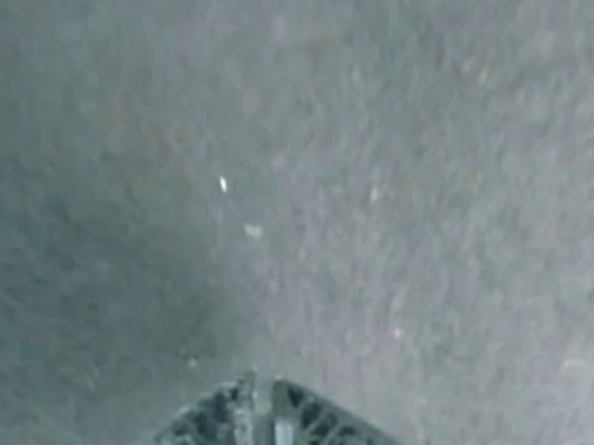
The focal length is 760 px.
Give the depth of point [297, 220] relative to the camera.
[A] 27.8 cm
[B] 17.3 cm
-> [B] 17.3 cm
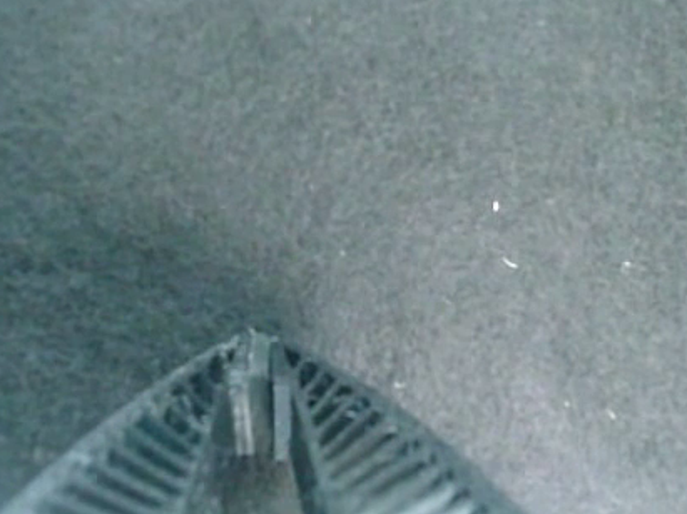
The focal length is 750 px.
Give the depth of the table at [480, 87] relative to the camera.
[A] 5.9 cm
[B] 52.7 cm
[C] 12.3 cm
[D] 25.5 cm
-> [C] 12.3 cm
